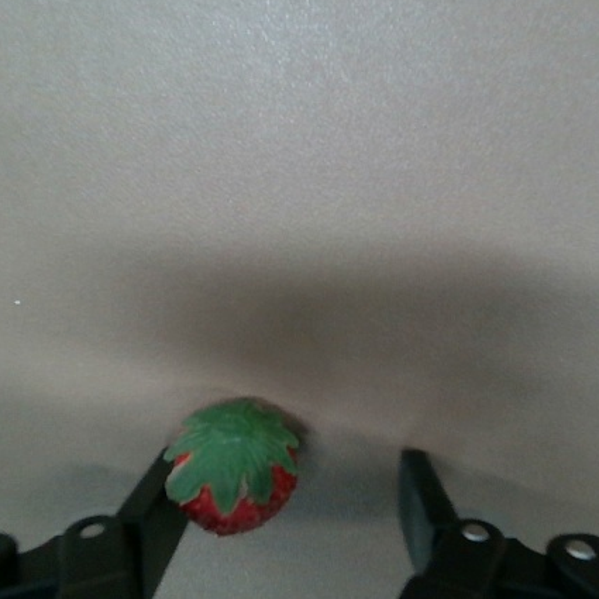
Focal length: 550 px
In reality, the strawberry is 0.032 m wide.
The strawberry lies at roughly 0.124 m from the camera.
